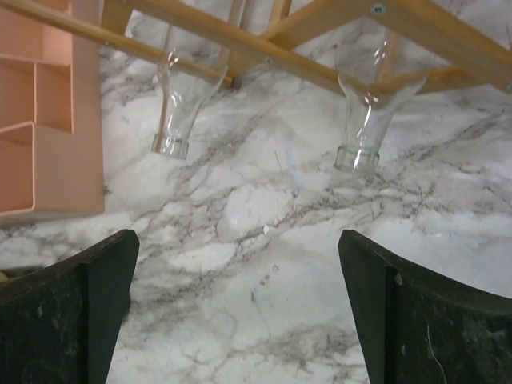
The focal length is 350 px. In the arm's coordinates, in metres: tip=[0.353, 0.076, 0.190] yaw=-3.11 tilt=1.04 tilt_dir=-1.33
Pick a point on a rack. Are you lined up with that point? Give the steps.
Rack: at (6, 70)
Going straight down, the gripper lands at: (313, 239)
Error right in the picture ≈ -0.300 m
Error up in the picture ≈ 0.178 m
Picture right, in the arm's axes = (cos(yaw), sin(yaw)) = (cos(-3.11), sin(-3.11)) = (-1.000, -0.032)
Picture up, in the arm's axes = (-sin(yaw), cos(yaw)) = (0.032, -1.000)
Move = error right × picture right + error up × picture up = -0.300 × (-1.000, -0.032) + 0.178 × (0.032, -1.000) = (0.306, -0.168) m
Target = tip + move = (0.353, 0.076) + (0.306, -0.168) = (0.659, -0.092) m
Length of the move = √(0.306² + (-0.168)²) = 0.349 m
Lined up (within 0.02 m)? 0.349 ≥ 0.02, so no
